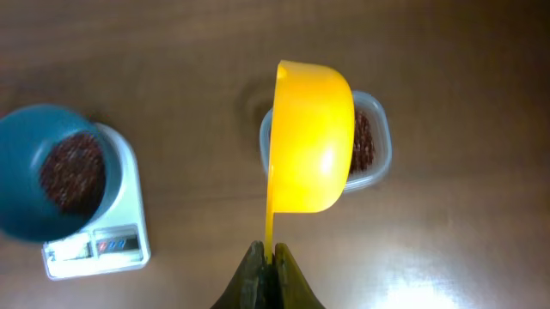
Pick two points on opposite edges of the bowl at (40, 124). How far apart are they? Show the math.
True span ≈ 16.2 cm
Edge pixels: (61, 107), (61, 238)
Span in pixels = 238 - 107 = 131 px
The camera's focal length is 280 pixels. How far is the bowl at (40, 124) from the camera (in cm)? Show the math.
Depth = focal length · true span / span in pixels = 280 · 16.2 / 131 = 34.6 cm
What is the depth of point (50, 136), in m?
0.386
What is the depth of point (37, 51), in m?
0.455
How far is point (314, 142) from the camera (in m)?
0.098
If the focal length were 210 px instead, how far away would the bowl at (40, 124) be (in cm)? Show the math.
Depth = focal length · true span / span in pixels = 210 · 16.2 / 131 = 26.0 cm
